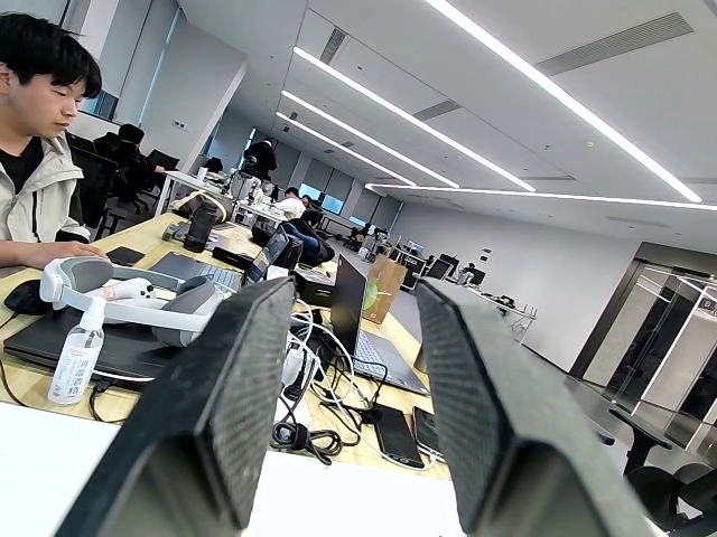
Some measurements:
How long is it, the spray bottle, in inches? Number only.
5.7
